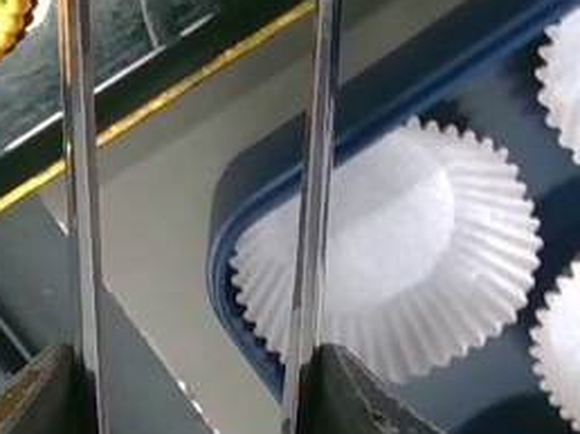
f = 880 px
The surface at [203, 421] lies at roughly 0.275 metres from the camera.
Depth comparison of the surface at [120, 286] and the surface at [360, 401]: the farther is the surface at [120, 286].
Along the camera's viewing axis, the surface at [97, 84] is 0.232 metres out.
